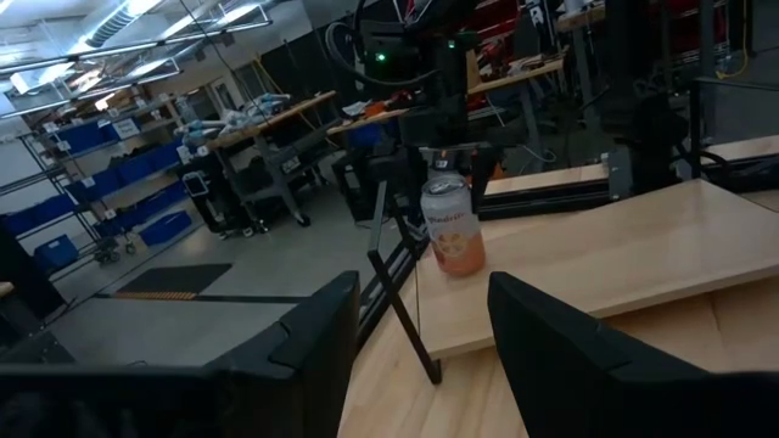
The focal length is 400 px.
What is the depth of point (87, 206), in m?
4.74
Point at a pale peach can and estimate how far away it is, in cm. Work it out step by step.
Pixel: (450, 218)
Edges: (440, 177), (466, 274)
Span in pixels = √((466 - 440)² + (274 - 177)²) = 100 px
True span ≈ 12.9 cm
Depth = focal length · true span / span in pixels = 400 · 12.9 / 100 = 51.6 cm
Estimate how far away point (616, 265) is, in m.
0.43
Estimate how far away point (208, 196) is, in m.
4.11
